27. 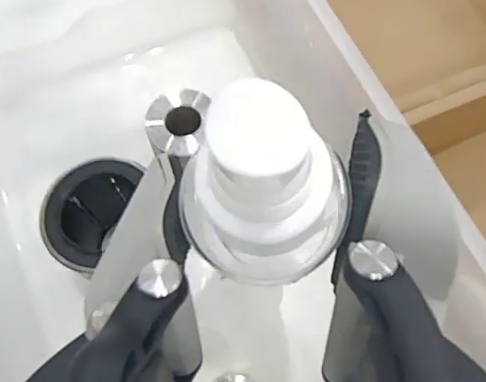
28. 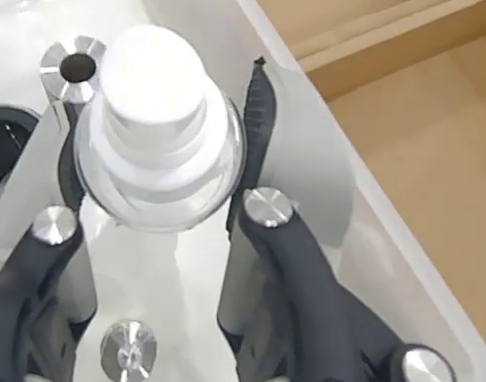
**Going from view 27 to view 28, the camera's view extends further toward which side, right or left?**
Right.

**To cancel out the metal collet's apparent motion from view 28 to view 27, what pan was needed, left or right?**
Right.

